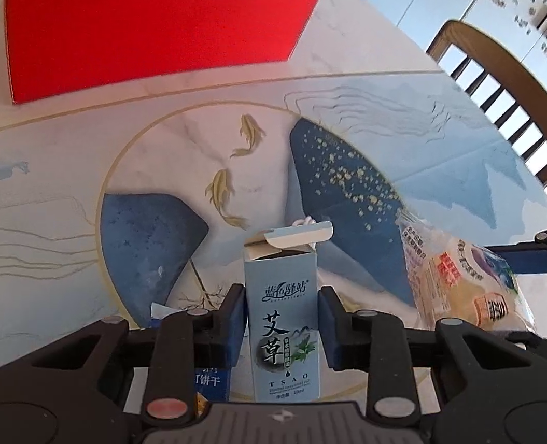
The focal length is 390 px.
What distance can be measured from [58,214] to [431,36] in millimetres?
2315

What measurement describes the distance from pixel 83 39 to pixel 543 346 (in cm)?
32.7

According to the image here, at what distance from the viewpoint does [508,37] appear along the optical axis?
1577 mm

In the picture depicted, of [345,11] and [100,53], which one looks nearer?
[100,53]

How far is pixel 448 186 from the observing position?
0.371 metres

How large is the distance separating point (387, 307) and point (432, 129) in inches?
10.26

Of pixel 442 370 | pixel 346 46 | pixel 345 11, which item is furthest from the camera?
pixel 345 11

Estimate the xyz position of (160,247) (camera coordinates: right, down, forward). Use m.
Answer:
(-0.069, 0.016, 0.231)

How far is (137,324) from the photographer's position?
0.657ft

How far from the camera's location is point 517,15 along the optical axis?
58.42 inches

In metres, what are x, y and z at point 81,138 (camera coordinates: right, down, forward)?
(-0.139, -0.059, 0.252)

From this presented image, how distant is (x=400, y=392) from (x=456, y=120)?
1.602ft

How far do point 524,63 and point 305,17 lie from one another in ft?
6.073

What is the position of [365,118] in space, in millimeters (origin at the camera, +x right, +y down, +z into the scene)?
(95, -106, 384)

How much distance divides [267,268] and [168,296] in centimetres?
10.0

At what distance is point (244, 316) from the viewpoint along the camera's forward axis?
0.452 ft

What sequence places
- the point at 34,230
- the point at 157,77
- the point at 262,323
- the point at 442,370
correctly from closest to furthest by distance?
the point at 442,370
the point at 262,323
the point at 34,230
the point at 157,77

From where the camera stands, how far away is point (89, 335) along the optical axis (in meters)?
0.090

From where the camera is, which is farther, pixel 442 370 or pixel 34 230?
pixel 34 230

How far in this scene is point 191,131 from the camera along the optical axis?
0.953ft

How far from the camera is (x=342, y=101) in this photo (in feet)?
1.265

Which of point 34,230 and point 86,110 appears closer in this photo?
point 34,230

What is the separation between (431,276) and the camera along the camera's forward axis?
0.574ft
